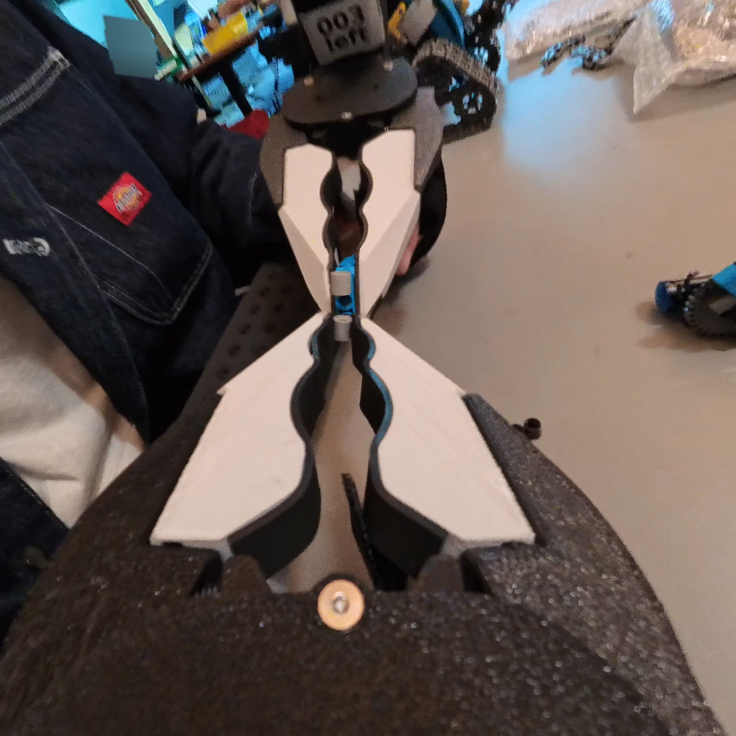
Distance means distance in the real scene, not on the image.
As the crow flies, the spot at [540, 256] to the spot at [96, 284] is 286 mm.
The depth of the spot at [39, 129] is 233 mm.
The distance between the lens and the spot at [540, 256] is 262 mm.
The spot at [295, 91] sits 206 mm from the camera.
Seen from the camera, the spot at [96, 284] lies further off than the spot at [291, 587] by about 38 mm.
